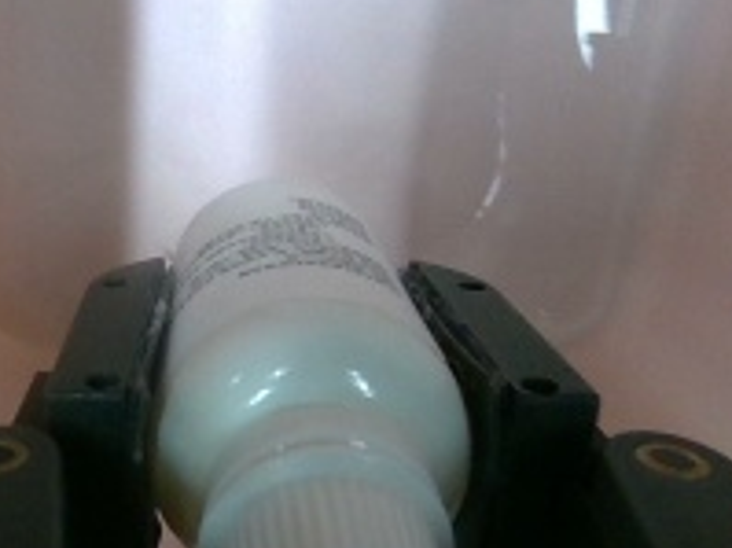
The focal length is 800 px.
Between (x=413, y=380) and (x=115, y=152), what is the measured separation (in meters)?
0.10

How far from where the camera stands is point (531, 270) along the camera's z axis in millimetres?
185

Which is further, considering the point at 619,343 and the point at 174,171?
the point at 619,343

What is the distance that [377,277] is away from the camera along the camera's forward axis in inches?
3.55

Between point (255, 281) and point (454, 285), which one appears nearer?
point (255, 281)

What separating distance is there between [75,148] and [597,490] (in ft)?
0.40

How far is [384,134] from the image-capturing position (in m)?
0.17

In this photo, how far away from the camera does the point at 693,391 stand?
0.20m

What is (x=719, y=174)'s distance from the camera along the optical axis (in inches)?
7.23

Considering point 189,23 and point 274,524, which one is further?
point 189,23

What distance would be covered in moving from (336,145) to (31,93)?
63 millimetres

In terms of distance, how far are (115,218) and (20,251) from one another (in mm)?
23

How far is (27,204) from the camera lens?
0.523 feet

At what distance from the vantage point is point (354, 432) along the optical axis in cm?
7.1

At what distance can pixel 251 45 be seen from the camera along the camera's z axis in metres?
0.16

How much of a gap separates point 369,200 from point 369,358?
3.86 inches

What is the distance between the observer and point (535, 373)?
0.08 metres

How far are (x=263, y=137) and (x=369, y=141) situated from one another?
0.02 metres

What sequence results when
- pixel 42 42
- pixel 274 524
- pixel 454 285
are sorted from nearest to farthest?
1. pixel 274 524
2. pixel 454 285
3. pixel 42 42

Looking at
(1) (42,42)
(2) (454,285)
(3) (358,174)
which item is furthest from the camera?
(3) (358,174)

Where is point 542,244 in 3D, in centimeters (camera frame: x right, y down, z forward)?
(3.7, -0.6, 18.3)

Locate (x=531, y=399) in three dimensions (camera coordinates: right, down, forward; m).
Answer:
(0.015, 0.012, 0.079)

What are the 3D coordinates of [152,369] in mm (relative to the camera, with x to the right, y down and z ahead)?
(-23, 10, 83)
